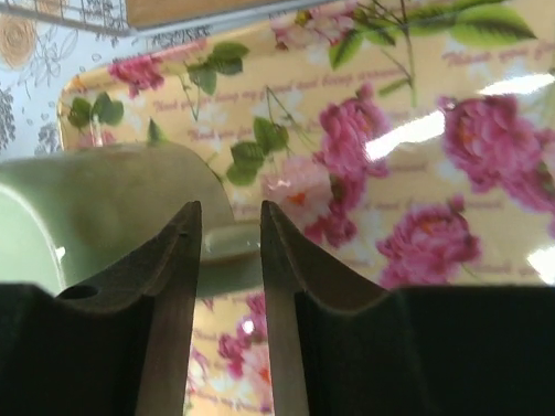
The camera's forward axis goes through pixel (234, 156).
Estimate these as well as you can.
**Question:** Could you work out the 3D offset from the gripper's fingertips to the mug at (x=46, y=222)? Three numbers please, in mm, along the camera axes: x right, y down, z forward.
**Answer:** (-58, 2, -13)

